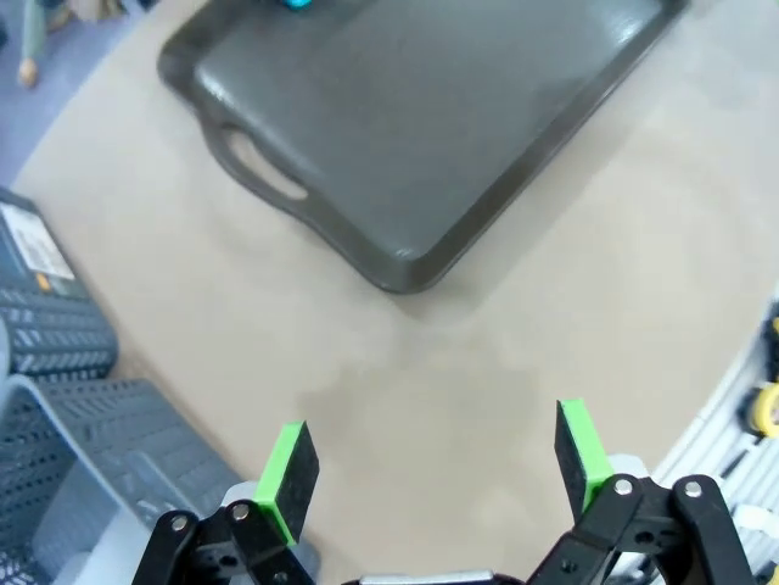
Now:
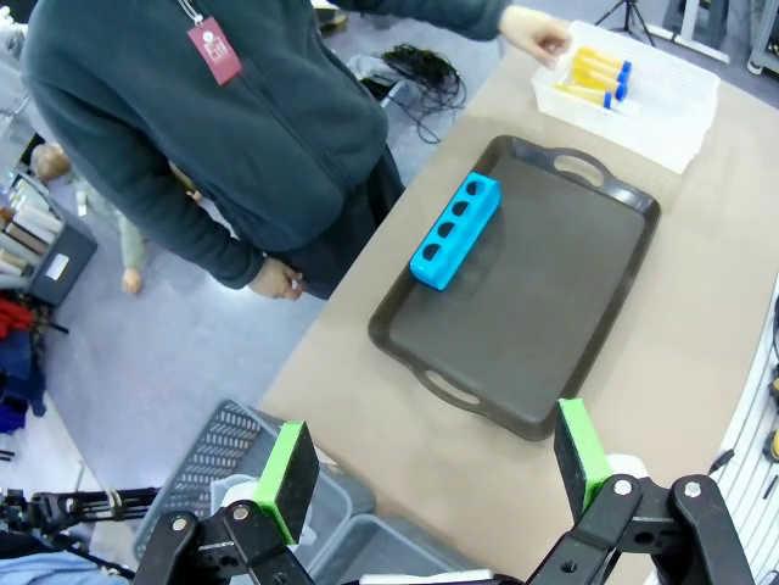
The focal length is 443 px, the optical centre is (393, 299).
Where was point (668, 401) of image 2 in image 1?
[654, 289]
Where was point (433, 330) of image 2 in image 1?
[263, 70]
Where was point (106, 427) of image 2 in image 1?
out of view
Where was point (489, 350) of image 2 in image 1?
[349, 112]
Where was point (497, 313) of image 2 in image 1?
[378, 57]
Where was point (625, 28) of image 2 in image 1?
out of view
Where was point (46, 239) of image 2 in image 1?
out of view
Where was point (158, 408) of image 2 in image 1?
hidden
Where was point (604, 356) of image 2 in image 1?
[558, 173]
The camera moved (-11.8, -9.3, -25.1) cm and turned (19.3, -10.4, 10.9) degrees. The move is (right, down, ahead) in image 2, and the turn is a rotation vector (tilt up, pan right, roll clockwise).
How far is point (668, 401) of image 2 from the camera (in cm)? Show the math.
Same point in image 1: (654, 289)
Lens distortion: too large to triangulate
Estimated depth ≈ 48.9 cm
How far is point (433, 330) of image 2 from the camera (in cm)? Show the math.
Same point in image 1: (263, 70)
Lens distortion: too large to triangulate
Estimated depth ≈ 60.7 cm
